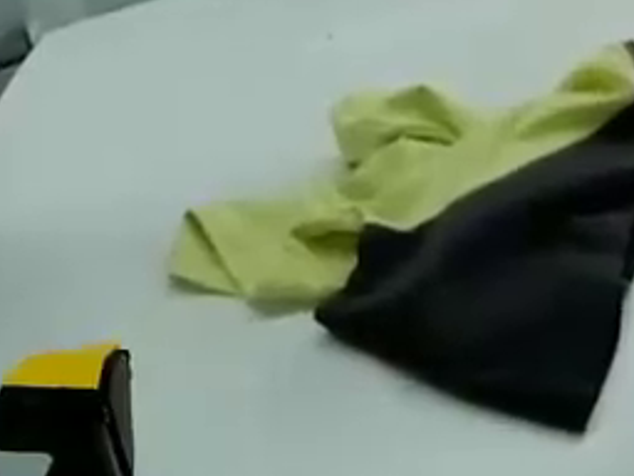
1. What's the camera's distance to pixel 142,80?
61.1 cm
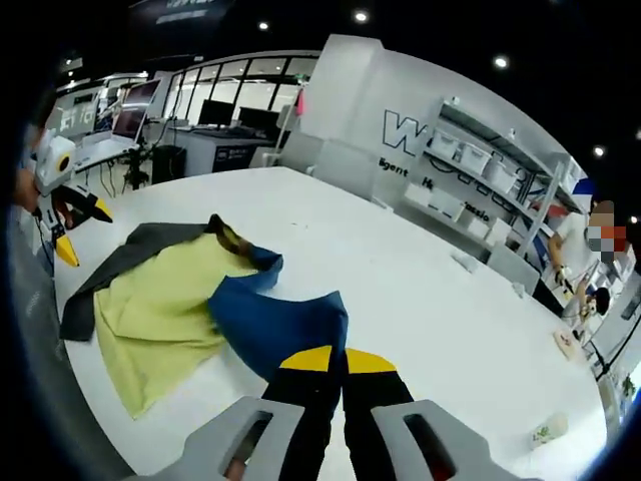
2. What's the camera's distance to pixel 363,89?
206.2 cm
